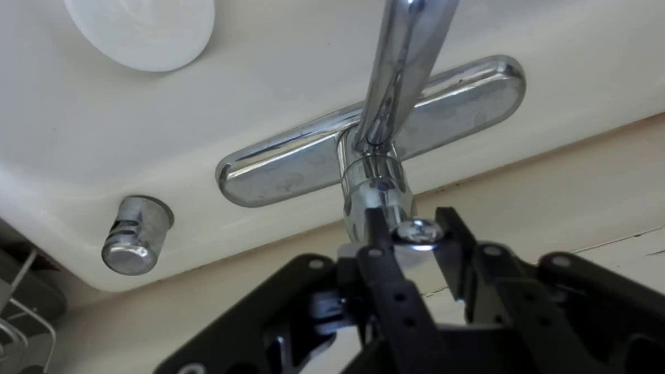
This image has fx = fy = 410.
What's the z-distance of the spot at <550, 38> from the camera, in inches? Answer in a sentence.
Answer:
The depth of the spot at <550, 38> is 11.3in.
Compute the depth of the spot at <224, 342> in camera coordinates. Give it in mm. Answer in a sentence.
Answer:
Relative to the camera, the spot at <224, 342> sits at a depth of 89mm.
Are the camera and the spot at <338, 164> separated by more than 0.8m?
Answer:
no
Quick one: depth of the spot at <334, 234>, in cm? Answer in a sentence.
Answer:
Along the camera's viewing axis, the spot at <334, 234> is 38.6cm out.
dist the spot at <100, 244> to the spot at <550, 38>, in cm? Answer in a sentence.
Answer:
The estimated distance from the spot at <550, 38> to the spot at <100, 244> is 41.0cm.
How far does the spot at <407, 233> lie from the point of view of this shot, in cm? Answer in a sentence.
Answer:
The spot at <407, 233> sits 16.4cm from the camera.
